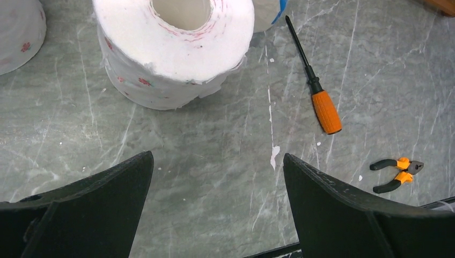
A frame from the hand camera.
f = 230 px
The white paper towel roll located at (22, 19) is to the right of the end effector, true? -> nope
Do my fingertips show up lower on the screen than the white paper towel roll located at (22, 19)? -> yep
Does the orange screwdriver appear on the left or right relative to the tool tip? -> right
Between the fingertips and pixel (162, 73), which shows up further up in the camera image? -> pixel (162, 73)
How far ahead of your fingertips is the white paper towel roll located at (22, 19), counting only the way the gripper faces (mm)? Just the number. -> 92
